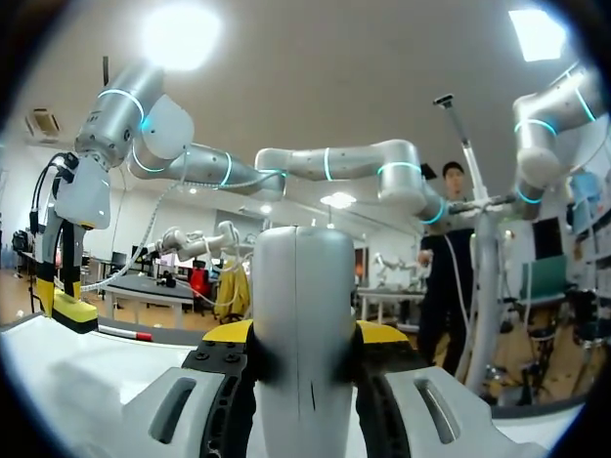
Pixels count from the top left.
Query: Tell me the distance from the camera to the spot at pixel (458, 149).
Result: Looks like 2.2 m.
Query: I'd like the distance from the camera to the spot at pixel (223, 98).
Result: It's roughly 1.8 m from the lens.
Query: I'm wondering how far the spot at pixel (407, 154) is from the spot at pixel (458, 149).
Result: My estimate is 2.7 m.
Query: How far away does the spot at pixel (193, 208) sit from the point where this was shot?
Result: Somewhere near 4.2 m.
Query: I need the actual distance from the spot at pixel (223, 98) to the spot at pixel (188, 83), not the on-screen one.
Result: Around 0.5 m.
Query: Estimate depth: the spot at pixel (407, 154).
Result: 0.5 m or so.
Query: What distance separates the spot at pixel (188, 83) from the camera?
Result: 1.5 m or so.
